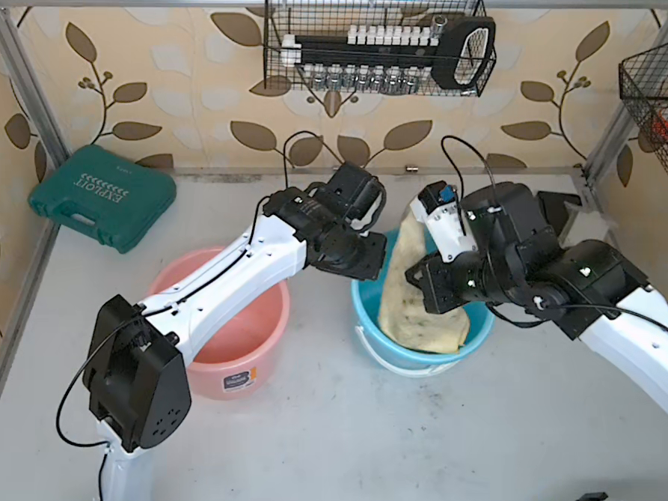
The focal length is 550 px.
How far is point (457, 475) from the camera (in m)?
0.82
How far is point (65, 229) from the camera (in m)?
1.11
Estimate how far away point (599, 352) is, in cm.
48.9
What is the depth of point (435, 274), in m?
0.64
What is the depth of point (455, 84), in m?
0.90
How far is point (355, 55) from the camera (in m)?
0.85
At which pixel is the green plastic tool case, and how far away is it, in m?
(117, 198), 1.109 m
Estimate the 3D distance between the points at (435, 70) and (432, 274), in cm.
38.8
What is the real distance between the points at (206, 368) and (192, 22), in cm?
60.8
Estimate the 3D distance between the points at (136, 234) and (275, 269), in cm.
59.6
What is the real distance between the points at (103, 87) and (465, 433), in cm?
92.2
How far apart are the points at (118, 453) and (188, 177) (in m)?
0.76
